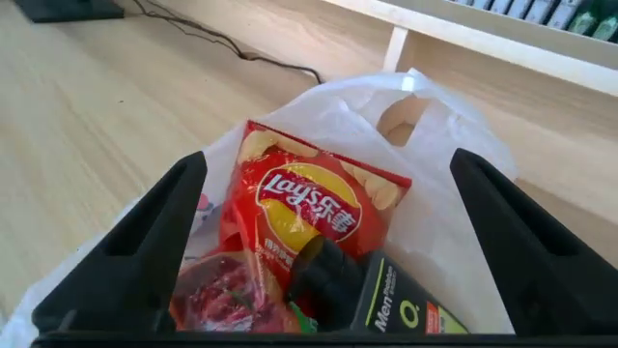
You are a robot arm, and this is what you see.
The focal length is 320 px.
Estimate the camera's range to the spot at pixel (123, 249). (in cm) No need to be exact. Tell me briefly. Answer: Maybe 8cm.
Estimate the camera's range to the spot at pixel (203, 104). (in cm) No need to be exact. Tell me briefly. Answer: It's 48cm away.
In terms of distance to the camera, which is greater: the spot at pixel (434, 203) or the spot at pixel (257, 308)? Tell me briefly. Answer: Farther: the spot at pixel (434, 203)
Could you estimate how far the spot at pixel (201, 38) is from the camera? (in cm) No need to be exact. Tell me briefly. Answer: It's about 69cm away.
